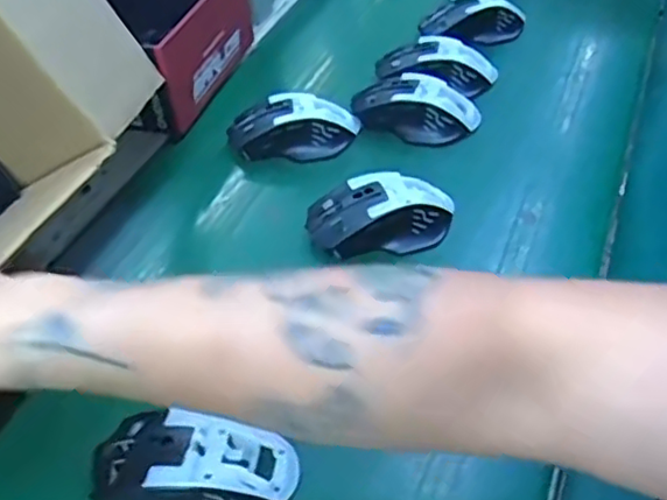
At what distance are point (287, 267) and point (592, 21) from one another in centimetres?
45.7

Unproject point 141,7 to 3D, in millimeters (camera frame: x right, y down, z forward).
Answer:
(-206, -260, 783)

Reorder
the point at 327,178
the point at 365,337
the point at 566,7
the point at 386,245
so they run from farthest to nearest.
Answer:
the point at 566,7
the point at 327,178
the point at 386,245
the point at 365,337

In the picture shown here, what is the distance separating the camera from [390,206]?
529 millimetres

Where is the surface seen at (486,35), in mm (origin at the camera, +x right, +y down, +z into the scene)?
(161, -224, 757)

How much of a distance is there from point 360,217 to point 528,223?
13.6cm

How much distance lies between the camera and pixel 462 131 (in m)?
0.638

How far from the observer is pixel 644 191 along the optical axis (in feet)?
1.892

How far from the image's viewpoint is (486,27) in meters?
0.753

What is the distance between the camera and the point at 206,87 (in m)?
0.707

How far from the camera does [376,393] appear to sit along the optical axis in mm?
289

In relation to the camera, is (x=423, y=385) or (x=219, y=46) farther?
(x=219, y=46)

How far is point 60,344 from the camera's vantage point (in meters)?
0.290

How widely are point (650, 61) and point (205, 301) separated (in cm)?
58.8

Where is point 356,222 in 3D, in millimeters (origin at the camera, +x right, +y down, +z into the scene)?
(17, -20, 530)

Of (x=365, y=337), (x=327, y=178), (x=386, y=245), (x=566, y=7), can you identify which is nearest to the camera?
(x=365, y=337)

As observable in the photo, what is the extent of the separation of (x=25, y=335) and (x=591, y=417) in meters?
0.225

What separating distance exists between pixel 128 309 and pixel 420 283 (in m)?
0.122

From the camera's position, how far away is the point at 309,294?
0.980ft

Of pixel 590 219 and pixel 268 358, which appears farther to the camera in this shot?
pixel 590 219

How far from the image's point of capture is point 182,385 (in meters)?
0.294

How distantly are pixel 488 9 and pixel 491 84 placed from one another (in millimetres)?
103

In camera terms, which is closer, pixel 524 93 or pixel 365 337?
pixel 365 337
